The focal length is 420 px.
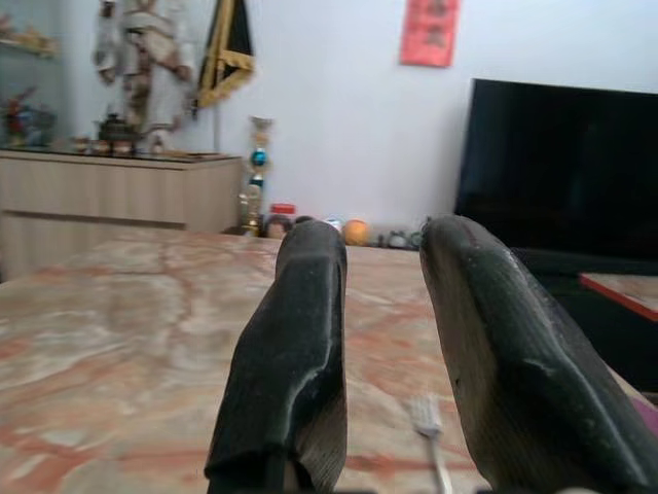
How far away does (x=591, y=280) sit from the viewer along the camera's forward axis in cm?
93.1

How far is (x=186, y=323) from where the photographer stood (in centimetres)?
49.3

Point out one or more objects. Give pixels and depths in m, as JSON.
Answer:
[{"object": "fork", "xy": [432, 432], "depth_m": 0.331}]

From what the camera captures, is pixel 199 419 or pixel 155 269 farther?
pixel 155 269

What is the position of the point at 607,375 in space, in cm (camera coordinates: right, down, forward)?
(4.7, 2.2, 6.9)

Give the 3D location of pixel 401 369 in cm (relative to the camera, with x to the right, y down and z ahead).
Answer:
(7.4, 13.0, 42.8)

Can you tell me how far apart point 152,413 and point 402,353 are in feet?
0.86

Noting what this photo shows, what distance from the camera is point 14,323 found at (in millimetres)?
453

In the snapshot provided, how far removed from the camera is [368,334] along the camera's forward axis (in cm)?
50.4

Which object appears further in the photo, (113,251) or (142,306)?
(113,251)

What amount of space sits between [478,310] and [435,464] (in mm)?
282

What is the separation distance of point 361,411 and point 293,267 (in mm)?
314

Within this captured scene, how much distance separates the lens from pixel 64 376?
36.5 cm

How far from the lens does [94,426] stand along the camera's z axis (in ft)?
1.00

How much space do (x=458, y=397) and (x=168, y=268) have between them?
2.256ft

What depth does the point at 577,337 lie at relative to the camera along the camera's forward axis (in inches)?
2.61

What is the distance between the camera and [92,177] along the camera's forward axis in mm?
1064

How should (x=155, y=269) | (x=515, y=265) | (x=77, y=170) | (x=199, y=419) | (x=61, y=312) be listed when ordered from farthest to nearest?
(x=77, y=170)
(x=155, y=269)
(x=61, y=312)
(x=199, y=419)
(x=515, y=265)
